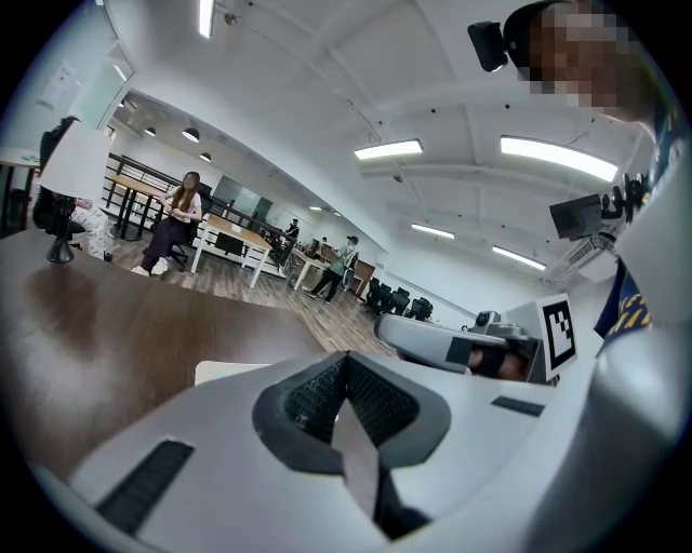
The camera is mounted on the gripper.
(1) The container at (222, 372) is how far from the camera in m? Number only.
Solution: 0.18
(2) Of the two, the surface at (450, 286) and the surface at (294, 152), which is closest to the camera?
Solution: surface at (294, 152)
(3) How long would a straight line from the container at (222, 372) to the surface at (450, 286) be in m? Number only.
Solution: 5.47
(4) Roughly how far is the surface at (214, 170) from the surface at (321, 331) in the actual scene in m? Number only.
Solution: 8.22
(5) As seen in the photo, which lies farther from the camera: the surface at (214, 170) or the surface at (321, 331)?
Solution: surface at (214, 170)
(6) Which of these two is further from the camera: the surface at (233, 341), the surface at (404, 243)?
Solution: surface at (404, 243)
